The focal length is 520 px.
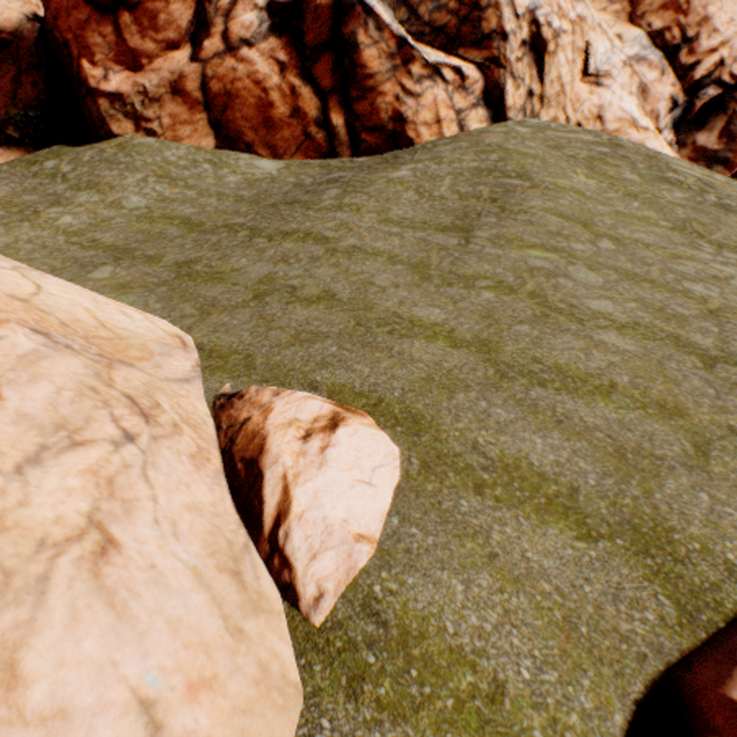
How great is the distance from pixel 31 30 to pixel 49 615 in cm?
3814

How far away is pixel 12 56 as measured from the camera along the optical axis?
1082 inches

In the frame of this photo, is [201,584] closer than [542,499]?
Yes

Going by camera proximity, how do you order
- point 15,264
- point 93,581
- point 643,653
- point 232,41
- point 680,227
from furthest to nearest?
point 232,41 > point 680,227 > point 15,264 > point 643,653 > point 93,581

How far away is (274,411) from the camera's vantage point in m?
7.94

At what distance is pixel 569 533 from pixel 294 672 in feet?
12.3

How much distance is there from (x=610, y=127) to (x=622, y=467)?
119ft

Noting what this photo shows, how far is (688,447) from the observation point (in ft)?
28.3

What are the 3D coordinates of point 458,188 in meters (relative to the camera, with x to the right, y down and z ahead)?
(3.40, -6.97, 19.86)

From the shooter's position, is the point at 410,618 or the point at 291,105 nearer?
the point at 410,618

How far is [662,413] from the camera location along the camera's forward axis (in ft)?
30.4

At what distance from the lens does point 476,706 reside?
5.09 metres

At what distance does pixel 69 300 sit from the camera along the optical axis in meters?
8.87

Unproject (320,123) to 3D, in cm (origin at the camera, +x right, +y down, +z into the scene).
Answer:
(-254, -1283, 2581)

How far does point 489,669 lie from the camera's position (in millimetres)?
5389

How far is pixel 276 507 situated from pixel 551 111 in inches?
1334

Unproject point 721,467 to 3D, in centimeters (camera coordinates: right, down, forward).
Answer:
(499, 134, 837)

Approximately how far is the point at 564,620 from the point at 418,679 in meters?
1.80

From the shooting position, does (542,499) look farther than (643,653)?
Yes

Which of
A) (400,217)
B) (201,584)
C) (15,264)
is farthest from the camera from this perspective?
(400,217)

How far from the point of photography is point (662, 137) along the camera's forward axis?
42181 mm

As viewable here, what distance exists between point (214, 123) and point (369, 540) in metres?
25.2

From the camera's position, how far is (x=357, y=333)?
10.8 m
